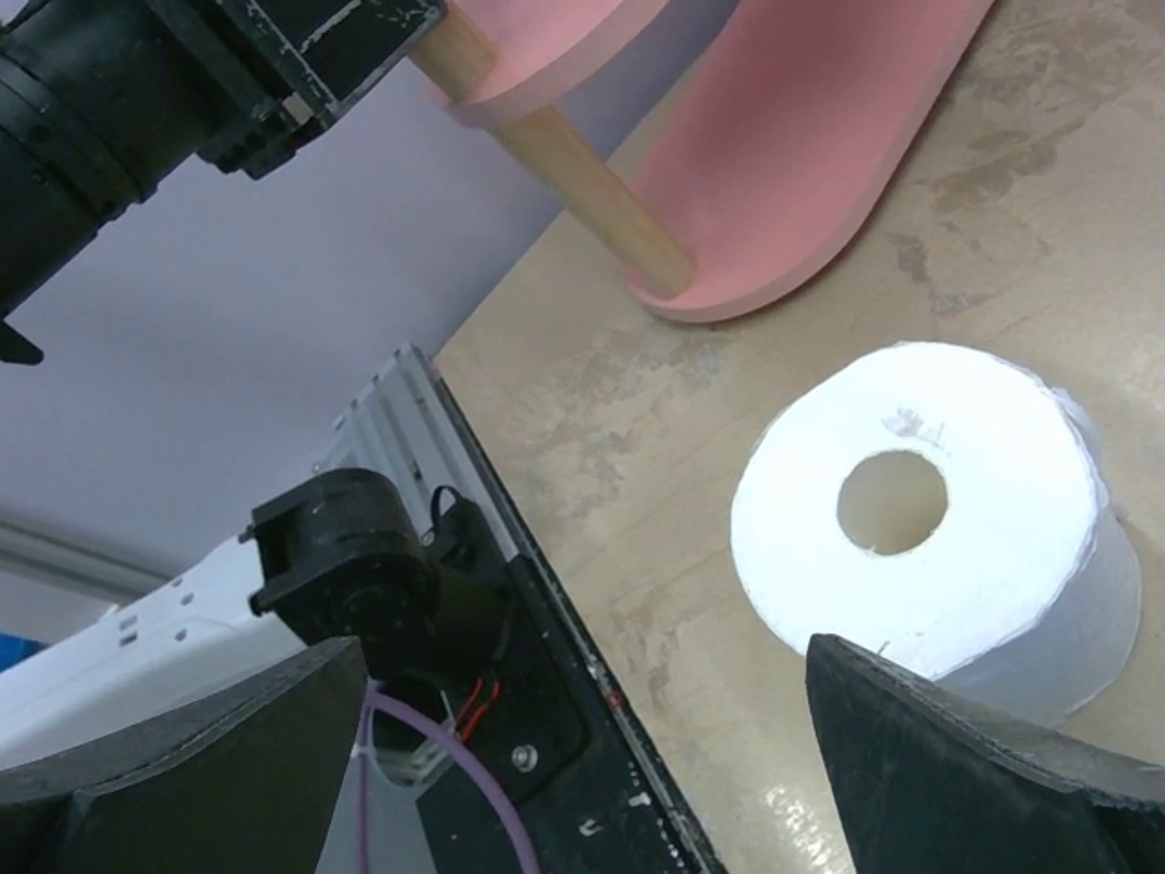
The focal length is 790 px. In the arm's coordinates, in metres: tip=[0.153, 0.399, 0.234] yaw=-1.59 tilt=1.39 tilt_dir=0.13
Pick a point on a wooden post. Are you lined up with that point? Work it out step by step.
Wooden post: pixel (541, 141)
Going straight down, the gripper lands at: (951, 809)
Gap right in the picture ≈ -0.066 m
Gap up in the picture ≈ 0.281 m
Picture right, in the arm's axes = (cos(yaw), sin(yaw)) = (cos(-1.59), sin(-1.59)) = (-0.019, -1.000)
Picture up, in the arm's axes = (-sin(yaw), cos(yaw)) = (1.000, -0.019)
Move = gap right × picture right + gap up × picture up = -0.066 × (-0.019, -1.000) + 0.281 × (1.000, -0.019) = (0.282, 0.061) m
New position = tip + move = (0.153, 0.399) + (0.282, 0.061) = (0.435, 0.460) m
Length of the move = √(0.282² + 0.061²) = 0.289 m
Lined up (within 0.02 m)? 0.289 ≥ 0.02, so no
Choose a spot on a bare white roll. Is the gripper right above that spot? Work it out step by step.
Bare white roll: pixel (932, 541)
Going straight down, the gripper lands at: (951, 809)
Gap right in the picture ≈ 0.041 m (measured in the arm's xy plane; from this camera angle, the point appears left of the landing spot)
Gap up in the picture ≈ 0.056 m
Picture right, in the arm's axes = (cos(yaw), sin(yaw)) = (cos(-1.59), sin(-1.59)) = (-0.019, -1.000)
Picture up, in the arm's axes = (-sin(yaw), cos(yaw)) = (1.000, -0.019)
Move = gap right × picture right + gap up × picture up = 0.041 × (-0.019, -1.000) + 0.056 × (1.000, -0.019) = (0.055, -0.042) m
New position = tip + move = (0.153, 0.399) + (0.055, -0.042) = (0.208, 0.357) m
Length of the move = √(0.055² + (-0.042)²) = 0.069 m
Lined up (within 0.02 m)? 0.069 ≥ 0.02, so no
